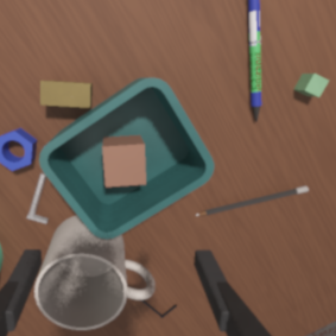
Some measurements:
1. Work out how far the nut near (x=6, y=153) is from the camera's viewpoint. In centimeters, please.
Close to 27.6 centimeters.
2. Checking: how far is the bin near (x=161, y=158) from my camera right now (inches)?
12.7 inches, roughly.
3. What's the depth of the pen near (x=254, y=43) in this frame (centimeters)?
That's 29.6 centimeters.
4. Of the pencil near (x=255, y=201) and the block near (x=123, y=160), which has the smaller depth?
The block is nearer the lens.
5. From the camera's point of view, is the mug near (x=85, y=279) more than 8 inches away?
yes
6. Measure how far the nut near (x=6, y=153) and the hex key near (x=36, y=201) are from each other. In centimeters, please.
Estimated: 6.5 centimeters.
